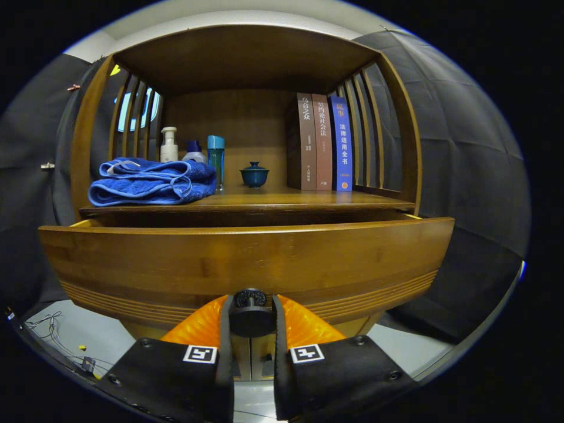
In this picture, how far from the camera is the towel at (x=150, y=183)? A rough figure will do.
Roughly 20 centimeters
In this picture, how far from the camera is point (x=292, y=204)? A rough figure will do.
Roughly 22 centimeters
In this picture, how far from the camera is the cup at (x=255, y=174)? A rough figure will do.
Roughly 43 centimeters
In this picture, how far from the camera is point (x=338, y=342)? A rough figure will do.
Roughly 6 centimeters
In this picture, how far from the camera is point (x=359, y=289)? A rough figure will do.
Roughly 18 centimeters
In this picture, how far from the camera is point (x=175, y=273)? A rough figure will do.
Roughly 14 centimeters
